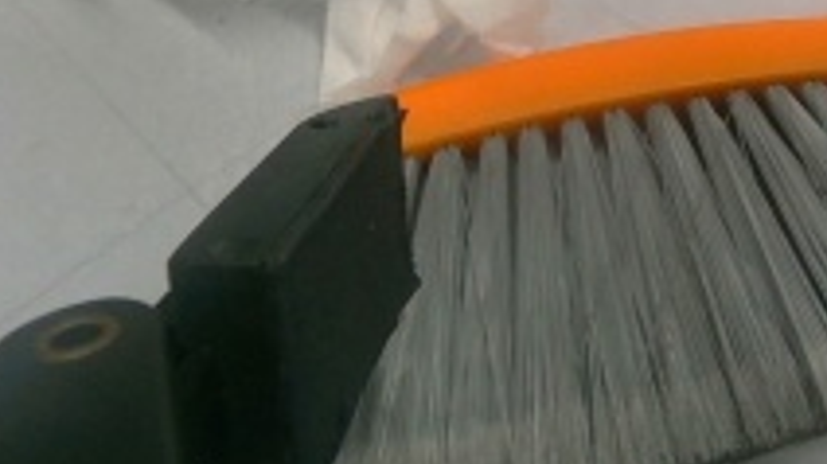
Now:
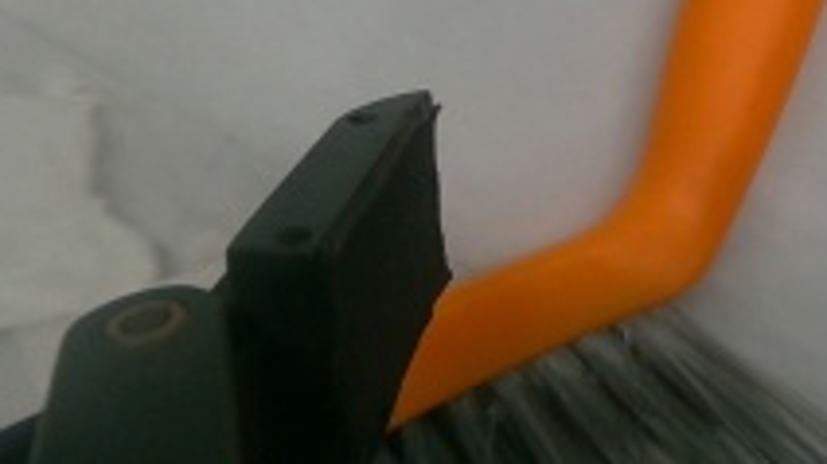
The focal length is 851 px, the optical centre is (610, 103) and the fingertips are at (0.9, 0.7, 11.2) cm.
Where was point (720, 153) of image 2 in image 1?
out of view
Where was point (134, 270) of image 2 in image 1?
out of view
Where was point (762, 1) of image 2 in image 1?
out of view
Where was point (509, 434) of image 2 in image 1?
[736, 129]
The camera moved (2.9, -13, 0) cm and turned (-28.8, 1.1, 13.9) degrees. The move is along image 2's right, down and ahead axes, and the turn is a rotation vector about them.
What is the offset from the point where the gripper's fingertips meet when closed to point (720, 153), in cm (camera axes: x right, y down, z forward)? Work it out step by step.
In image 1: out of view, so can't triangulate
Estimated depth ≈ 14.6 cm
Right of the camera = (x − centre x) × depth / focal length = (720 − 610) × 14.6 / 851 = 1.9 cm
Down from the camera = (y − centre y) × depth / focal length = (153 − 103) × 14.6 / 851 = 0.9 cm
Offset = (right, down, depth) − fingertips = (1.9, 0.9, 14.6) − (0.9, 0.7, 11.2) = (1.0, 0.2, 3.4) cm
Between the fingers? no
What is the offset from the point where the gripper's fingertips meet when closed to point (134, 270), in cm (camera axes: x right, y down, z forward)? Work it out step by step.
In image 1: out of view, so can't triangulate
Estimated depth ≈ 14.6 cm
Right of the camera = (x − centre x) × depth / focal length = (134 − 610) × 14.6 / 851 = -8.2 cm
Down from the camera = (y − centre y) × depth / focal length = (270 − 103) × 14.6 / 851 = 2.9 cm
Offset = (right, down, depth) − fingertips = (-8.2, 2.9, 14.6) − (0.9, 0.7, 11.2) = (-9.1, 2.2, 3.4) cm
Between the fingers? no
